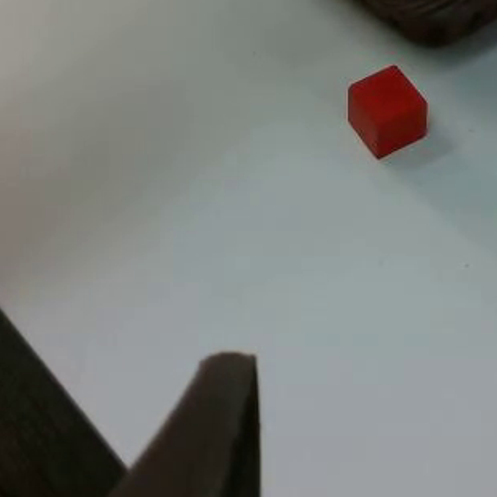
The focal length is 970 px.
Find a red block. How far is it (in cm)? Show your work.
Location: (387, 109)
Opposite edges: (369, 75), (405, 147)
Span in the image = √((405 − 369)² + (147 − 75)²) = 80 px
Physical span ≈ 4.0 cm
Distance = focal length × physical span / span in the image = 970 × 4.0 / 80 = 48.5 cm
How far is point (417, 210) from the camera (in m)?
0.465
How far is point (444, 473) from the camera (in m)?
0.387
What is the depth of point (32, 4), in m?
0.574
